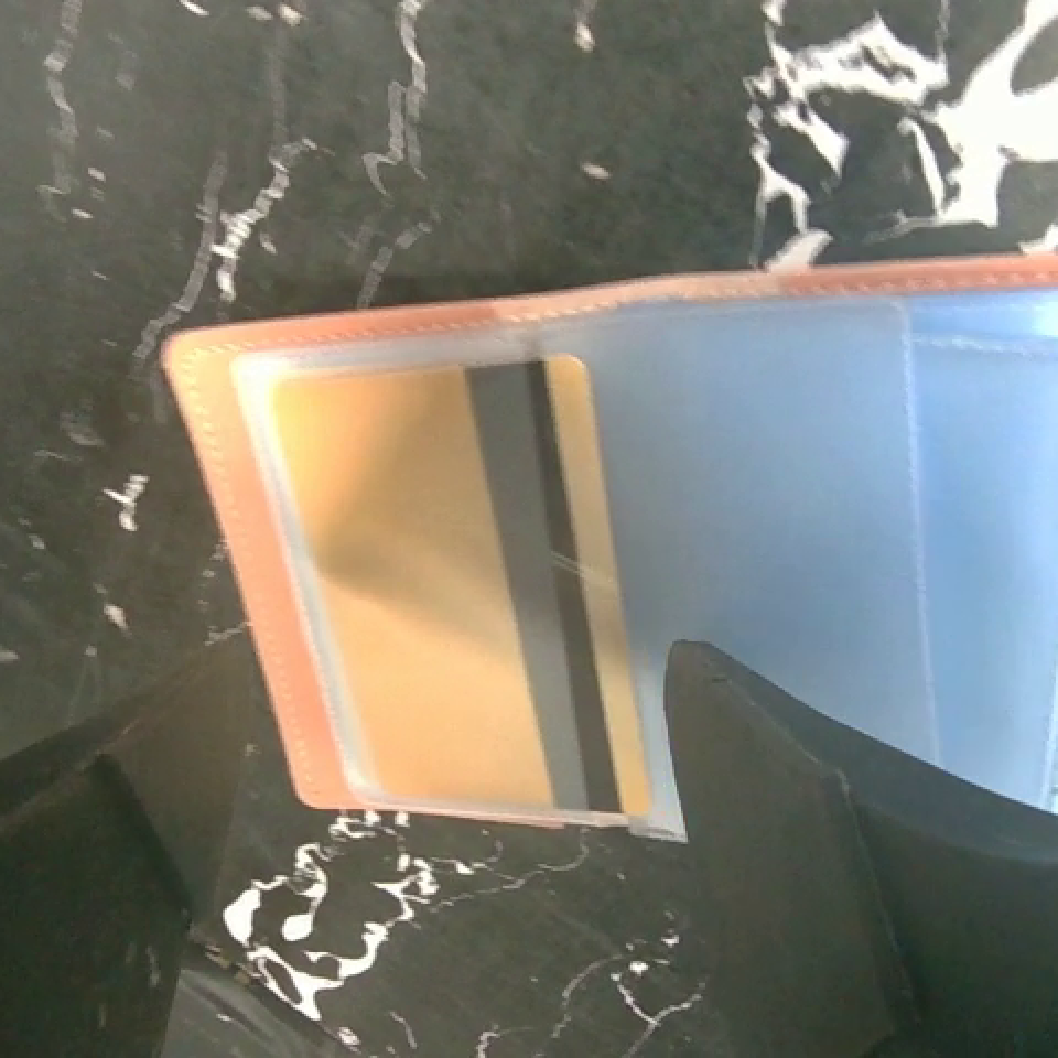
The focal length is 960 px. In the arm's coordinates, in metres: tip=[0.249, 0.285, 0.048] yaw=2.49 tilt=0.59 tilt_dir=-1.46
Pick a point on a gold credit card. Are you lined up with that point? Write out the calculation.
Gold credit card: at (444, 463)
Spot straight below the gripper: (505, 600)
Offset right in the picture ≈ -0.011 m
Offset up in the picture ≈ 0.023 m
Picture right, in the arm's axes = (cos(yaw), sin(yaw)) = (cos(2.49), sin(2.49)) = (-0.795, 0.606)
Picture up, in the arm's axes = (-sin(yaw), cos(yaw)) = (-0.606, -0.795)
Move = offset right · picture right + offset up · picture up = -0.011 · (-0.795, 0.606) + 0.023 · (-0.606, -0.795) = (-0.005, -0.025) m
New position = tip + move = (0.249, 0.285) + (-0.005, -0.025) = (0.244, 0.260) m
Distance to move = √((-0.005)² + (-0.025)²) = 0.025 m
Lined up (within 0.02 m)? 0.025 ≥ 0.02, so no
